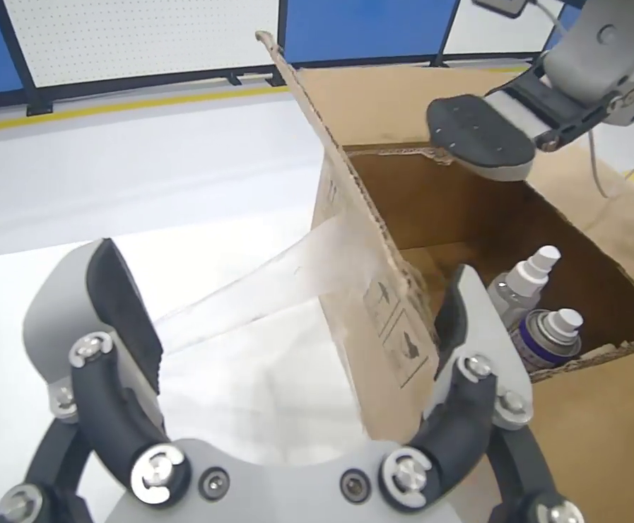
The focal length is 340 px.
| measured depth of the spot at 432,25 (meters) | 2.59 |
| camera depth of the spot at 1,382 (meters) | 0.28 |
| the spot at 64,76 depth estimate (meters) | 1.65 |
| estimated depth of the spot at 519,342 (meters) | 0.30 |
